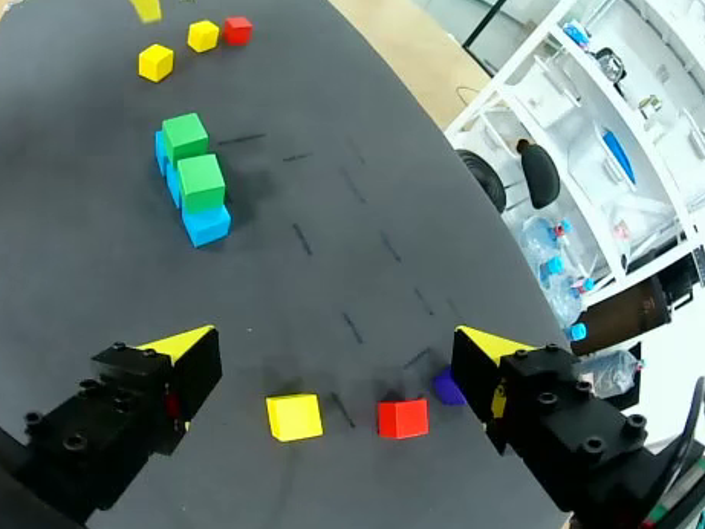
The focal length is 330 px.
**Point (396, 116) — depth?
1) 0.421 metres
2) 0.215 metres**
1

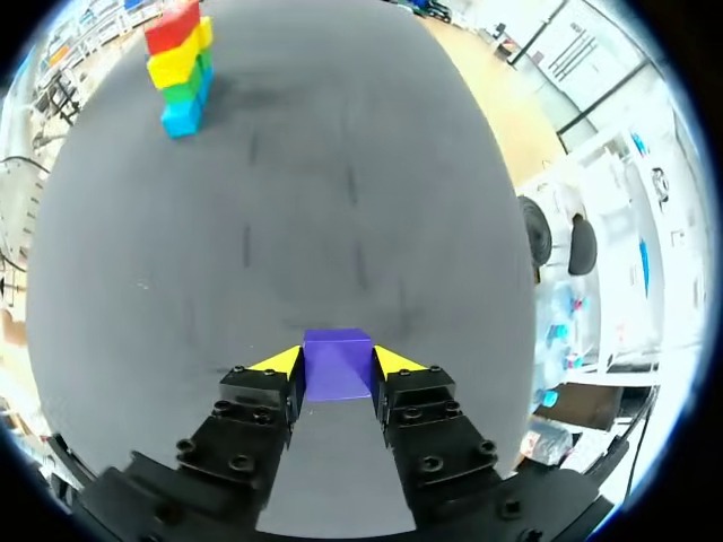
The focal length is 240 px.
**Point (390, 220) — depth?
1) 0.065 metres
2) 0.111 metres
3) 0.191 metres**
3

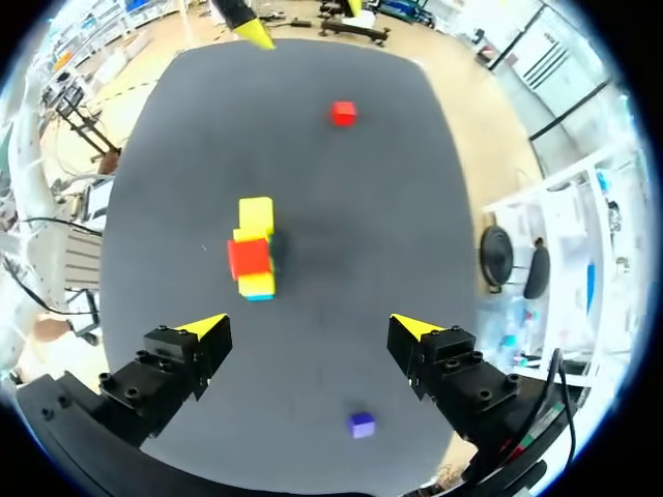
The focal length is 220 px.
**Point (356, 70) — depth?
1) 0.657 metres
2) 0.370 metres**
2

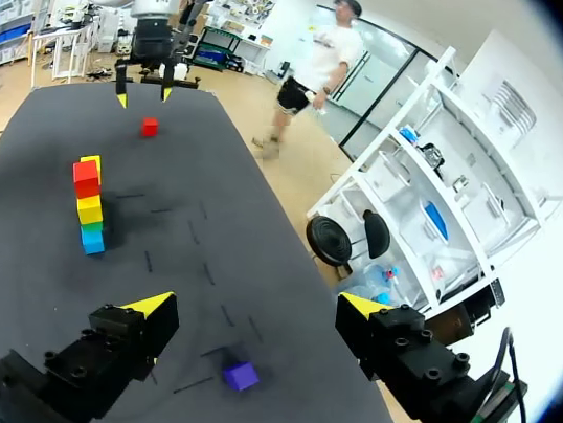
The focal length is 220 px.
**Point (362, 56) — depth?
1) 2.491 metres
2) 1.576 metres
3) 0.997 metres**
1

